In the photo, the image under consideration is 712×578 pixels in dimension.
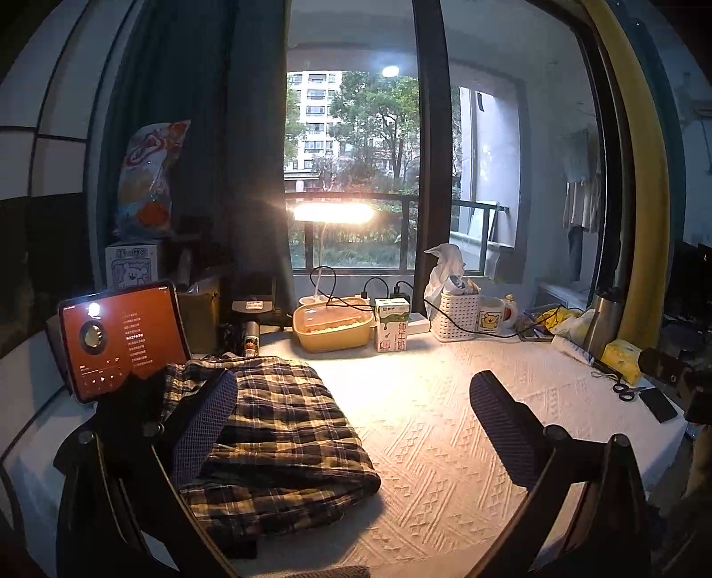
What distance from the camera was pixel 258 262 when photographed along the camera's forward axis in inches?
22.41

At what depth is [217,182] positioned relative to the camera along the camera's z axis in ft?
1.70

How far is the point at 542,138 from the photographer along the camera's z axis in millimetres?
1602

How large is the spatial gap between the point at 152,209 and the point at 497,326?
2.820 ft

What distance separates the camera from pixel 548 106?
1398 millimetres

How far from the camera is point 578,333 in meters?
0.48

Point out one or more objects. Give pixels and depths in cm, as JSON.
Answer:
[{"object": "pants", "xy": [285, 436], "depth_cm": 29.3}, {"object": "lit desk lamp", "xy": [334, 212], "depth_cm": 48.8}, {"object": "yellow lidded container", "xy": [332, 327], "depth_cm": 54.9}, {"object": "milk carton", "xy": [392, 325], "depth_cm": 56.2}, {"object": "bear-print mug", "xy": [492, 316], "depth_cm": 60.8}, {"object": "white slotted basket", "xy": [459, 316], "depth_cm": 59.6}]

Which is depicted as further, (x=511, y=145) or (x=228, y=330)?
(x=511, y=145)

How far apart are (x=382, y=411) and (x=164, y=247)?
0.52m

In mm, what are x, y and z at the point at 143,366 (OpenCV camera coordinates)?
(-363, 124, 353)

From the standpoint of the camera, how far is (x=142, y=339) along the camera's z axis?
361 millimetres

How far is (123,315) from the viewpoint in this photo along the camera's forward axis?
1.120 ft

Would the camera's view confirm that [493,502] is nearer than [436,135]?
Yes

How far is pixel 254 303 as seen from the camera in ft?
1.68

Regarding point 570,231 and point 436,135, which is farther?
point 570,231

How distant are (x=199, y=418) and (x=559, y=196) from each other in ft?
7.78

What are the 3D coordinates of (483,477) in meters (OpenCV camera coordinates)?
(0.158, 0.229, 0.257)

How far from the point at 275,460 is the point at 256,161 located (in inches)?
20.91
